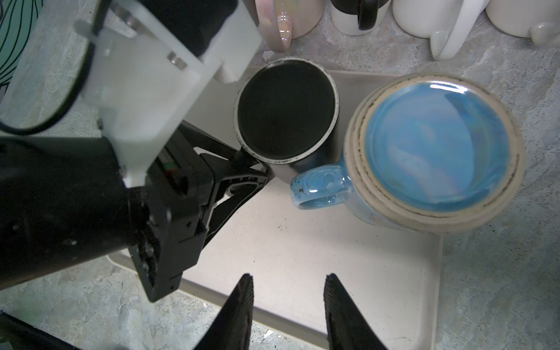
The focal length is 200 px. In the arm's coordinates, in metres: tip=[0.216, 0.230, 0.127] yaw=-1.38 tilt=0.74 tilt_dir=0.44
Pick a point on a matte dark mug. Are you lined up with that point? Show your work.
Matte dark mug: at (286, 103)
Going straight down, the gripper lands at: (311, 253)
Gap right in the picture ≈ -0.006 m
Gap up in the picture ≈ 0.109 m
Picture right, in the arm's axes = (cos(yaw), sin(yaw)) = (cos(-1.38), sin(-1.38)) = (0.190, -0.982)
Picture up, in the arm's axes = (-sin(yaw), cos(yaw)) = (0.982, 0.190)
Move = gap right × picture right + gap up × picture up = -0.006 × (0.190, -0.982) + 0.109 × (0.982, 0.190) = (0.106, 0.027) m
New position = tip + move = (0.216, 0.230) + (0.106, 0.027) = (0.322, 0.257) m
Length of the move = √(0.106² + 0.027²) = 0.109 m
Lined up (within 0.02 m)? 0.109 ≥ 0.02, so no
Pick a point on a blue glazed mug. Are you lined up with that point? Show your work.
Blue glazed mug: at (428, 170)
Going straight down, the gripper lands at: (311, 253)
Gap right in the picture ≈ 0.071 m
Gap up in the picture ≈ 0.051 m
Picture right, in the arm's axes = (cos(yaw), sin(yaw)) = (cos(-1.38), sin(-1.38)) = (0.190, -0.982)
Picture up, in the arm's axes = (-sin(yaw), cos(yaw)) = (0.982, 0.190)
Move = gap right × picture right + gap up × picture up = 0.071 × (0.190, -0.982) + 0.051 × (0.982, 0.190) = (0.064, -0.060) m
New position = tip + move = (0.216, 0.230) + (0.064, -0.060) = (0.280, 0.170) m
Length of the move = √(0.064² + (-0.060)²) = 0.088 m
Lined up (within 0.02 m)? 0.088 ≥ 0.02, so no
